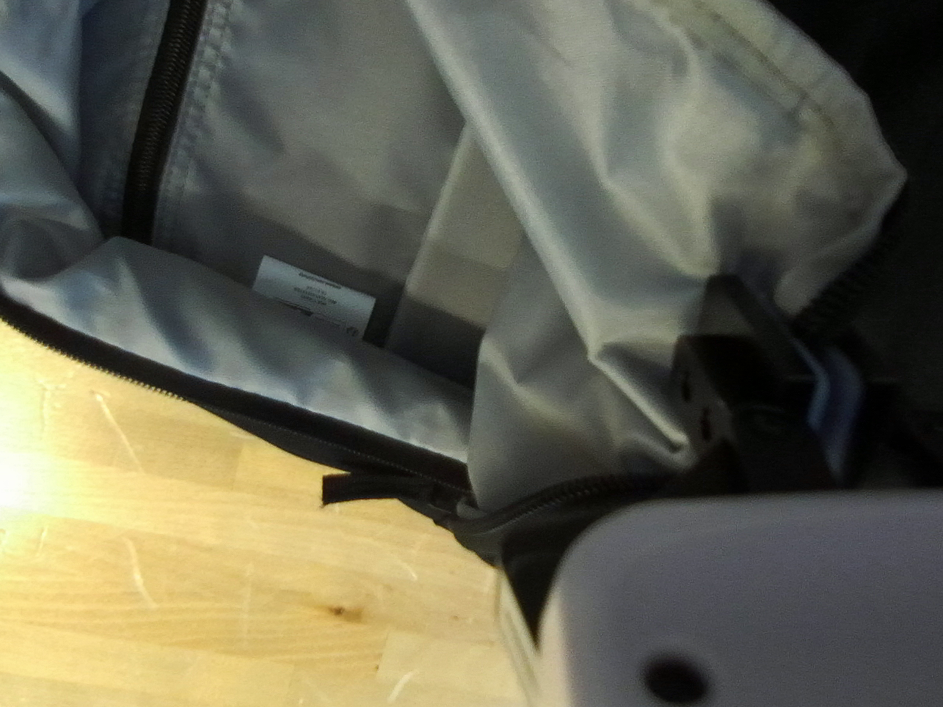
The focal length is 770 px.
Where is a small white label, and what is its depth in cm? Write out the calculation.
Position in the image: (312, 297)
Edge pixels: (256, 274), (369, 318)
Size in the image = sqrt((369 - 256)^2 + (318 - 274)^2) = 121 px
Actual size ≈ 4.5 cm
Distance from the camera = focal length * actual size / size in the image = 770 * 4.5 / 121 = 28.6 cm
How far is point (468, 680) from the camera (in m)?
0.394
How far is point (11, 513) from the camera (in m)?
0.338
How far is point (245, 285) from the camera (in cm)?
28.9
